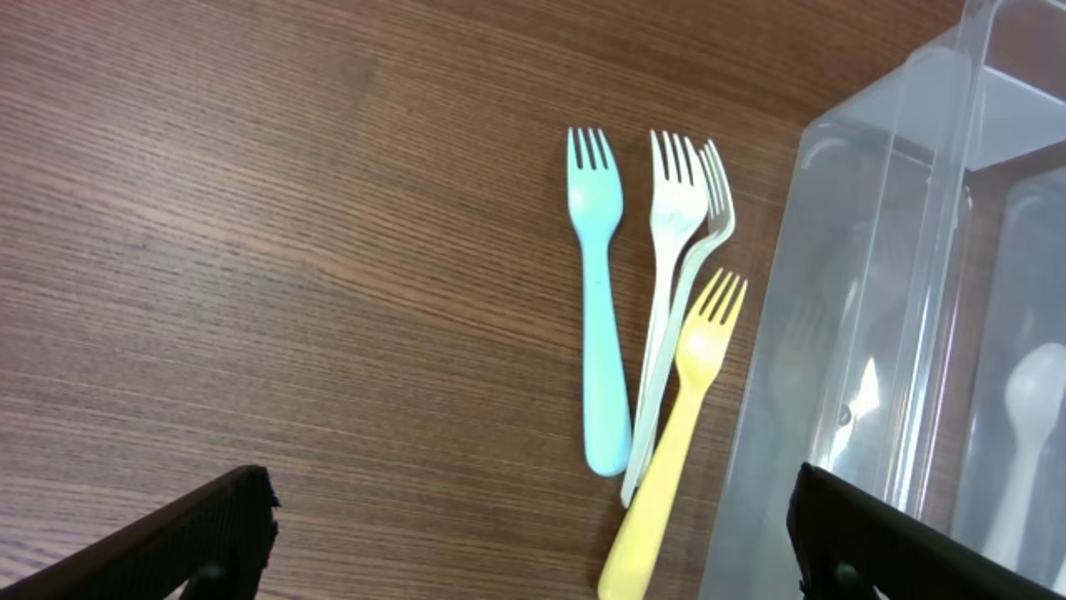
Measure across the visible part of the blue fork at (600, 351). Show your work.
Physical size ≈ 15.8 cm
Edge pixels: (592, 130), (605, 476)
Size in pixels = √((605 − 592)² + (476 − 130)²) = 346 px
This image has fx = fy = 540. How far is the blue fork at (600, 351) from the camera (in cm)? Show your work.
Distance = focal length × physical size ÷ size in pixels = 540 × 15.8 ÷ 346 = 24.7 cm
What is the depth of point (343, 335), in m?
0.224
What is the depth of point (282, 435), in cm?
21.6
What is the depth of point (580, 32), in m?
0.259
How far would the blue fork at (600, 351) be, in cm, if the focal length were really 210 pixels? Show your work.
Distance = focal length × physical size ÷ size in pixels = 210 × 15.8 ÷ 346 = 9.6 cm
